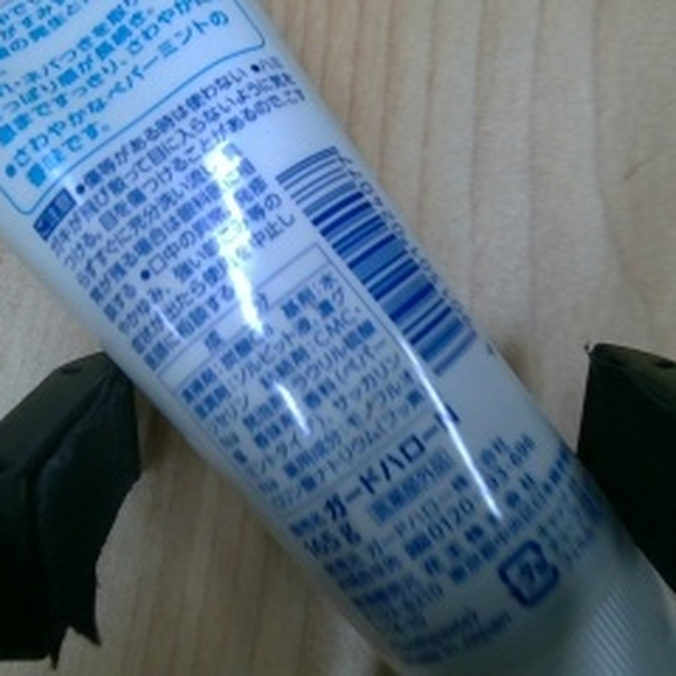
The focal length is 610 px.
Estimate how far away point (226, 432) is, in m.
0.082
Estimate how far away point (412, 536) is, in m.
0.081
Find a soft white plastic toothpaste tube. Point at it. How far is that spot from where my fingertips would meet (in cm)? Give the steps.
Where the fingertips would meet: pixel (354, 373), depth: about 11.2 cm
Soft white plastic toothpaste tube: pixel (122, 122), depth: about 8.1 cm
Ahead = object depth - fingertip depth = 8.1 - 11.2 = -3.1 cm
Right of the fingertips: about -3.3 cm
Down from the fingertips: about -3.5 cm
Total distance = sqrt(ahead^2 + right^2 + down^2) = sqrt((-3.1)^2 + (-3.3)^2 + (-3.5)^2) = 5.7 cm
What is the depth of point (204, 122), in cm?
8.1
